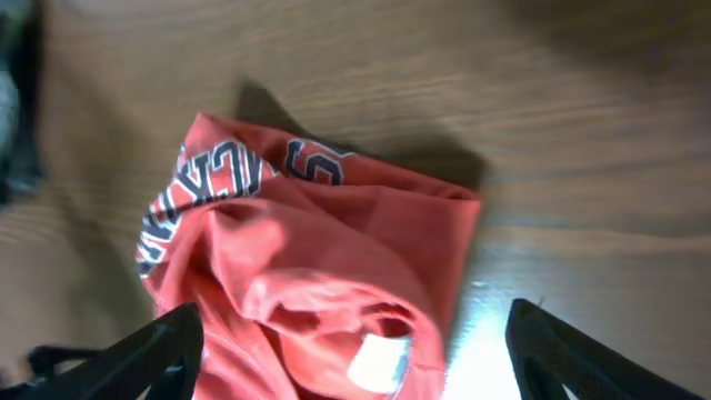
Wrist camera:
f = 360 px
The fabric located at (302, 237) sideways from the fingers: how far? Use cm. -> 2.7 centimetres left, roughly.
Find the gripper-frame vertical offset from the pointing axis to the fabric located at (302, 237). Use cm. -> You'd move 2.8 centimetres down.
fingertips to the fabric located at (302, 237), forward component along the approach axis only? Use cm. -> About 9.4 centimetres, forward only.
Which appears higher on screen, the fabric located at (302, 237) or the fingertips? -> The fabric located at (302, 237) is higher in the camera image.
